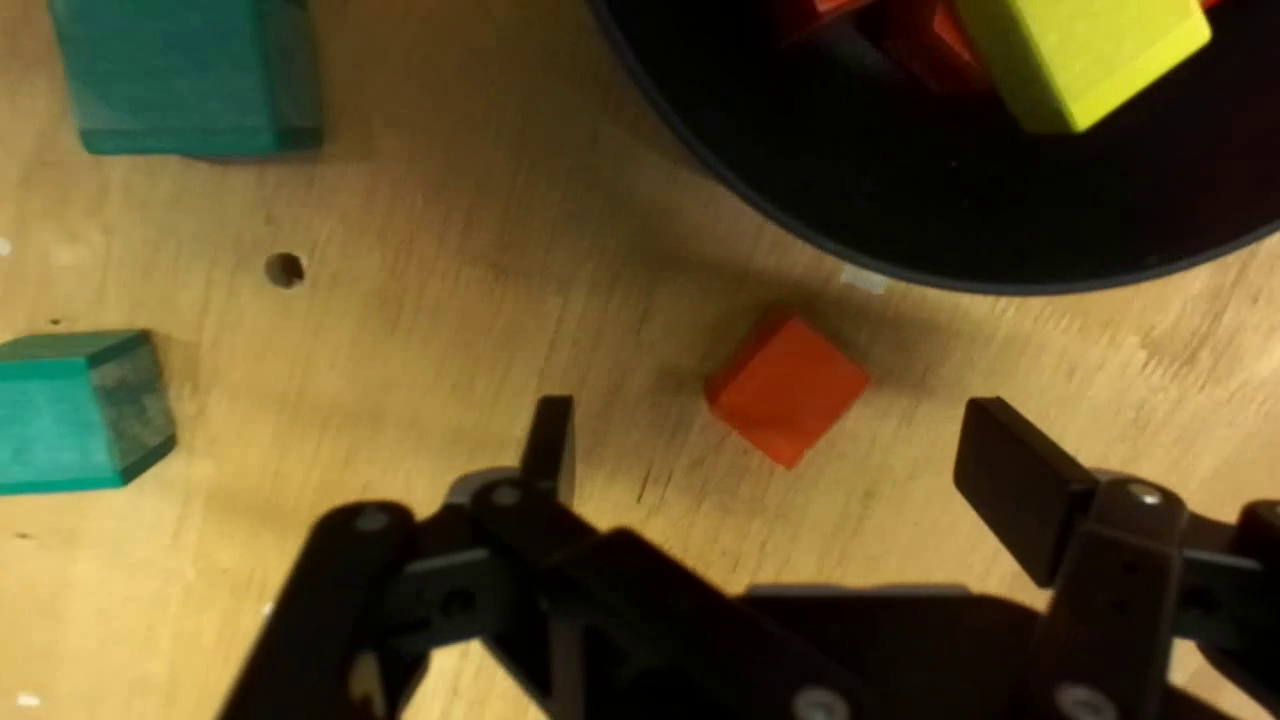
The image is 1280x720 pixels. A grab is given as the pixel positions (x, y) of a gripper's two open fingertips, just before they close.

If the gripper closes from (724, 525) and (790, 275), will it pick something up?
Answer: No

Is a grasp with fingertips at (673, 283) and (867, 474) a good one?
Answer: No

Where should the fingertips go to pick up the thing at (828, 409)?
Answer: [[649, 345], [897, 410]]

